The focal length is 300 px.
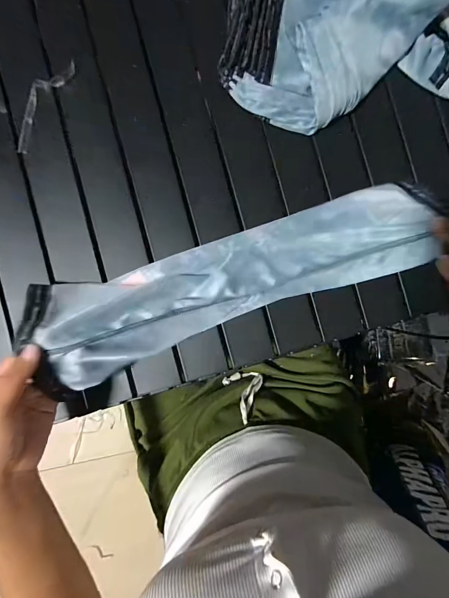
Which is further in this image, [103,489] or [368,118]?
[103,489]

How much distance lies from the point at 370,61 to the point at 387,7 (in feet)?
0.162

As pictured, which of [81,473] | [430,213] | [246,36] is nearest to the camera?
[430,213]

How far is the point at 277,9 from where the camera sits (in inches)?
12.91

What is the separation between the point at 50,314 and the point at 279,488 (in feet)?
0.943

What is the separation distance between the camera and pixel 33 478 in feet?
0.949

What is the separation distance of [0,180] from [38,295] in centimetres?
15.7

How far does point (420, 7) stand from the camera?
318 millimetres

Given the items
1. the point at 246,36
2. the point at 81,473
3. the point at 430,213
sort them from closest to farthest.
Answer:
1. the point at 430,213
2. the point at 246,36
3. the point at 81,473

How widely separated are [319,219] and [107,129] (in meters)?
0.280

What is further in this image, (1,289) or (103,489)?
(103,489)

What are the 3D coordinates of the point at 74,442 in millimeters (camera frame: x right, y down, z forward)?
(-375, 360, 788)

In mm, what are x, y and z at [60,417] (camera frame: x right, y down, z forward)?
(-185, 134, 355)

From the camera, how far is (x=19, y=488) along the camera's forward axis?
27.8cm

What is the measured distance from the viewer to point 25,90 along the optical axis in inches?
14.27

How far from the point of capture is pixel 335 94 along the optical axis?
343 mm

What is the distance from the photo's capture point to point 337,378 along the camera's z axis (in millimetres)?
460

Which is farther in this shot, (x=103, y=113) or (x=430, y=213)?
(x=103, y=113)

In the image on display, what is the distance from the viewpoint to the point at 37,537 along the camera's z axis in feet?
0.945

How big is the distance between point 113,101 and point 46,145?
0.097 m

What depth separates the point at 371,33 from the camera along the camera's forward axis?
33.0cm

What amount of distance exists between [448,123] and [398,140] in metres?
0.078

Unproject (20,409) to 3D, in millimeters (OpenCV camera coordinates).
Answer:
(-181, 98, 280)
